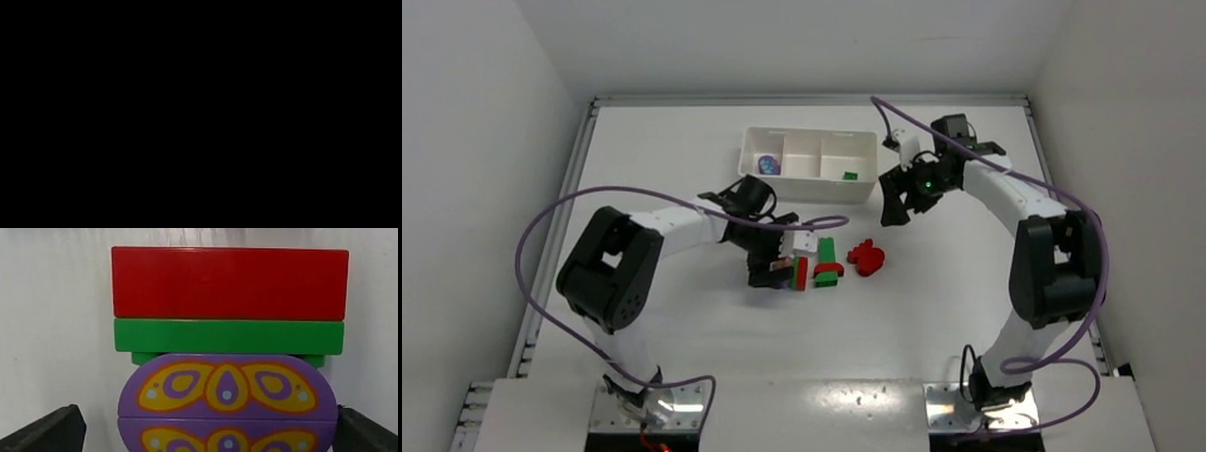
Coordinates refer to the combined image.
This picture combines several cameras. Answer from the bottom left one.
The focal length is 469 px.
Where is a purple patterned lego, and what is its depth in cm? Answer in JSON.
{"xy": [228, 419], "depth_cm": 12.6}
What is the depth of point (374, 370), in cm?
16.2
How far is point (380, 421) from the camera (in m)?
0.165
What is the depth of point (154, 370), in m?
0.128
